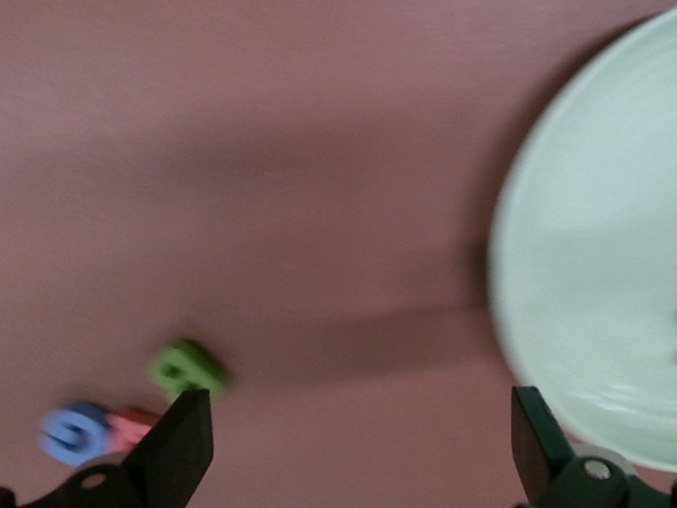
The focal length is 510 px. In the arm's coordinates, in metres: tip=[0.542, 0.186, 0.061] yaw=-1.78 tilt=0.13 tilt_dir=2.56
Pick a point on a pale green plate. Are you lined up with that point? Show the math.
Pale green plate: pixel (655, 209)
Where the gripper would land: (376, 309)
Offset right in the picture: about 0.117 m
Offset up in the picture: about 0.046 m
Picture right, in the arm's axes = (cos(yaw), sin(yaw)) = (cos(-1.78), sin(-1.78)) = (-0.208, -0.978)
Picture up, in the arm's axes = (-sin(yaw), cos(yaw)) = (0.978, -0.208)
Move = offset right * picture right + offset up * picture up = 0.117 * (-0.208, -0.978) + 0.046 * (0.978, -0.208) = (0.021, -0.124) m
Goal = tip + move = (0.542, 0.186) + (0.021, -0.124) = (0.563, 0.062) m
Distance to move = sqrt(0.021^2 + (-0.124)^2) = 0.126 m
Lined up (within 0.02 m)? 0.126 >= 0.02, so no
